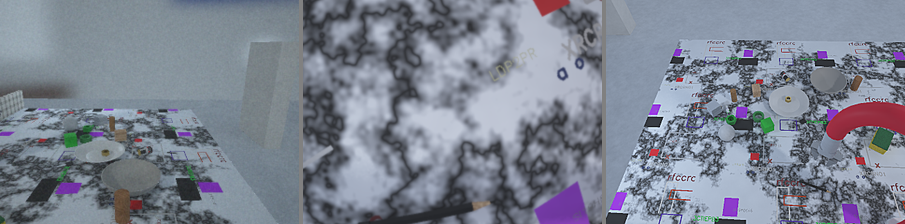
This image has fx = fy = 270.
**Give me the range from the camera to the pencil at (421,216). I need it in metres.**
~0.201 m

**How far from the camera would you say pixel (592,34) is (metres)?**
~0.211 m

**distance camera pixel (575,37)
I need it in metres.**
~0.209 m

**the depth at pixel (447,64) (metres)?**
~0.196 m

**If you measured straight from pixel (575,37) to the pencil at (421,216) with a ruler, what would you get (metres)?**
~0.197 m

